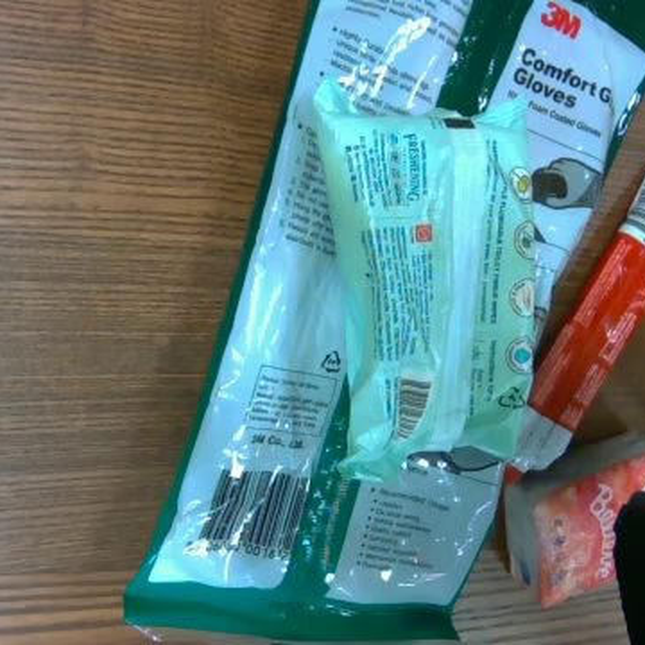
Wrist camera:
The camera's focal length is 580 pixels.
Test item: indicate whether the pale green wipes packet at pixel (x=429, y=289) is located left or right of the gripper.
Should be right.
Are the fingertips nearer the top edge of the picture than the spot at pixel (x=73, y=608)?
Yes.
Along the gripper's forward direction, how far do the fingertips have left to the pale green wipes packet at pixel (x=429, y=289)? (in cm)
About 9.9 centimetres, forward only.
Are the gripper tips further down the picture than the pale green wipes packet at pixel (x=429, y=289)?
Yes.
